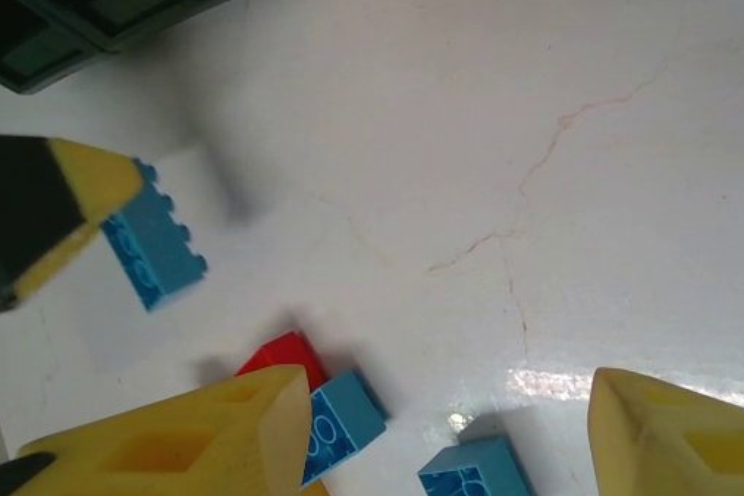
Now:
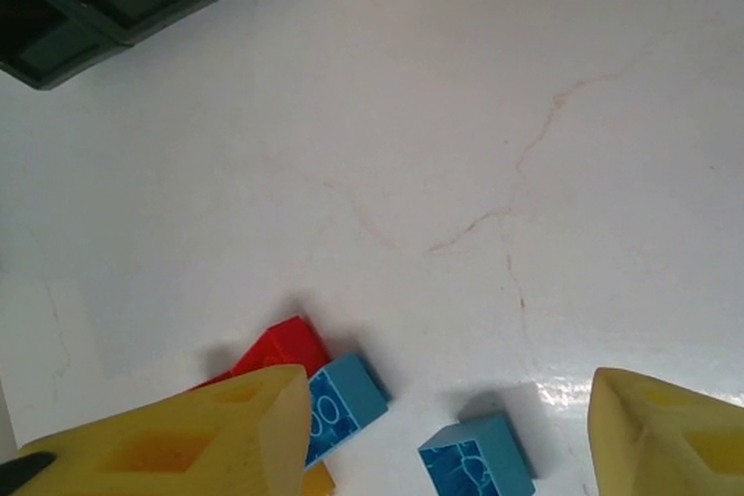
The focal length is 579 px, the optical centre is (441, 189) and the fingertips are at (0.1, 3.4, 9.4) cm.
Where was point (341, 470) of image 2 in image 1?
[338, 488]
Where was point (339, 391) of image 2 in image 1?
[336, 410]
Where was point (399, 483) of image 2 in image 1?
out of view
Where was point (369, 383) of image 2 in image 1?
[366, 402]
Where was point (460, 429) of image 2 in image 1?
[460, 452]
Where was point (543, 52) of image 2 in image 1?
[548, 72]
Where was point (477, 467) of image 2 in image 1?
[478, 491]
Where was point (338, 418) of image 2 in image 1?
[335, 438]
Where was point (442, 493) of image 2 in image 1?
out of view
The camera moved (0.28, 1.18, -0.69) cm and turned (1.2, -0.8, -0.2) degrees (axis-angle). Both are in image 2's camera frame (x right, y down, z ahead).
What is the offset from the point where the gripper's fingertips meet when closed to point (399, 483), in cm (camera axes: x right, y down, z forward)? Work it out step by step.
Same point in image 1: out of view, so can't triangulate
Depth by eye ~ 26.9 cm
Right of the camera = (x - centre x) * depth / focal length = (399 - 441) * 26.9 / 579 = -2.0 cm
Down from the camera = (y - centre y) * depth / focal length = (483 - 189) * 26.9 / 579 = 13.7 cm
From the fingertips = (right, down, depth) - fingertips = (-2.0, 13.7, 26.9) - (0.1, 3.4, 9.4) = (-2.1, 10.3, 17.5) cm
Between the fingers? no
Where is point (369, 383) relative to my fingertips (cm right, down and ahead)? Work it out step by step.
Same point in image 1: (366, 402)
Lens distortion: small
Without the rotation = (366, 402) rotated by (-1.2, 0.8, 0.2) degrees = (373, 415)
Parallax in y = 415 - 383 = 32 px
Pixels from centre = 415 - 189 = 226 px
Depth = (focal length * move down - pixels from centre * move ahead) / parallax = (579 * 1.18 - 226 * (-0.69)) / 32 = (683.22 - (-155.94)) / 32 = 839.16 / 32 = 26.2 cm
Right of the camera = (x - centre x) * depth / focal length = (369 - 441) * 26.2 / 579 = -3.3 cm
Down from the camera = (y - centre y) * depth / focal length = (383 - 189) * 26.2 / 579 = 8.8 cm
From the fingertips = (right, down, depth) - fingertips = (-3.3, 8.8, 26.2) - (0.1, 3.4, 9.4) = (-3.4, 5.4, 16.8) cm
Between the fingers? no
